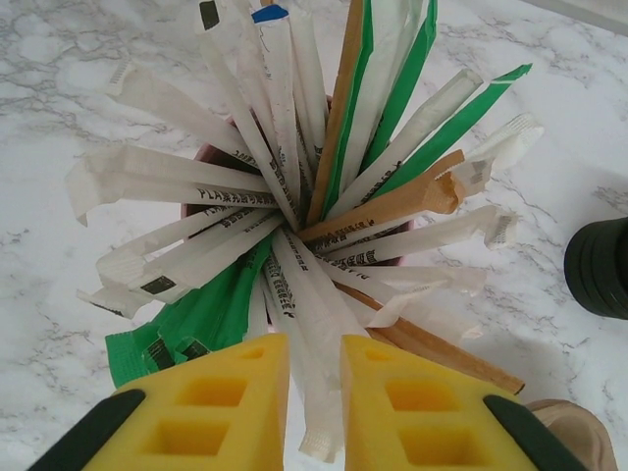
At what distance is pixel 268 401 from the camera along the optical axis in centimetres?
6.3

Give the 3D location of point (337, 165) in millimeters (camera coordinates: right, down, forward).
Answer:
(11, -32, 179)

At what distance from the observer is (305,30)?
0.410 ft

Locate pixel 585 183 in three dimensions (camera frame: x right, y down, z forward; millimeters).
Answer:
(261, -48, 363)

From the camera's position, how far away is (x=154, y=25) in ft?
1.068

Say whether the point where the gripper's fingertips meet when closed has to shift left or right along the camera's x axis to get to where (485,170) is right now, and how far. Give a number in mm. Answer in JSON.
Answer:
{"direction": "right", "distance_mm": 55}

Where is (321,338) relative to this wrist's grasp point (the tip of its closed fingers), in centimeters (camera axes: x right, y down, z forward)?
(0.2, 0.4, 3.0)

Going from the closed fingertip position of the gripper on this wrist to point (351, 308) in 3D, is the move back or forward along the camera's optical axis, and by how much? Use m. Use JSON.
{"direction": "forward", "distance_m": 0.050}

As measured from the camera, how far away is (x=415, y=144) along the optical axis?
154mm

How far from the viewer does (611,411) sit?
0.345 metres

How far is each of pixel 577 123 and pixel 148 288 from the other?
1.370 feet

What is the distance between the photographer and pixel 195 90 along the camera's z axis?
0.324 metres

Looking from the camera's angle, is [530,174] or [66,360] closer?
[66,360]

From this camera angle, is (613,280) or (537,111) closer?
(613,280)

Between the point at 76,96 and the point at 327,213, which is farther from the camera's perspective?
the point at 76,96

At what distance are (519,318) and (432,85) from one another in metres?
0.226

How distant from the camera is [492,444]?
0.052 m

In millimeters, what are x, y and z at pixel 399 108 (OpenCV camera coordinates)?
(34, -49, 149)

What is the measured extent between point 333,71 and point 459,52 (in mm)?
124

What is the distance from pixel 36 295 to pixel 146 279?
0.821 feet

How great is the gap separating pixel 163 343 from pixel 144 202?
23.3 centimetres

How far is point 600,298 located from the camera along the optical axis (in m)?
0.323

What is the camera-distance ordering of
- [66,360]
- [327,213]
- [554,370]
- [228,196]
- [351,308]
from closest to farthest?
[351,308] < [228,196] < [327,213] < [66,360] < [554,370]

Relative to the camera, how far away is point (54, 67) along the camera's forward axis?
312mm

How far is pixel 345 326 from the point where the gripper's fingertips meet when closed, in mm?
32

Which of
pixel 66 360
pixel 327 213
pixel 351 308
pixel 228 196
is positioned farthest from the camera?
pixel 66 360

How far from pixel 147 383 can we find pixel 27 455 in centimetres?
31.5
